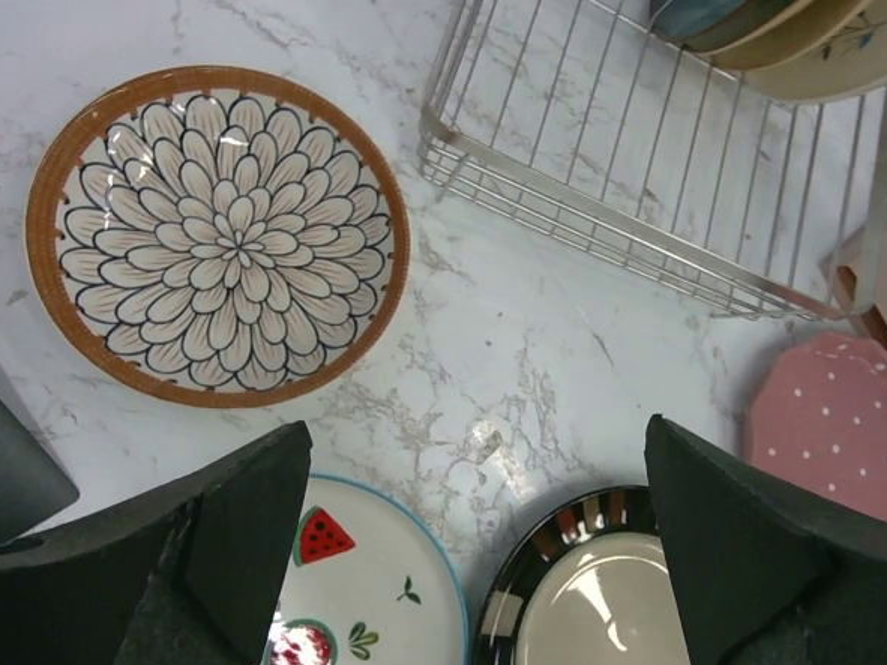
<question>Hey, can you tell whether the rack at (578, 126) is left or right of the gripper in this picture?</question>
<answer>Right</answer>
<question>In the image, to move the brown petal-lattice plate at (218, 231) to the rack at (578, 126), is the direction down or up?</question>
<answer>Up</answer>
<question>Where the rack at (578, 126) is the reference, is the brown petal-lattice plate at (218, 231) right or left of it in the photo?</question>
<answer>Left</answer>
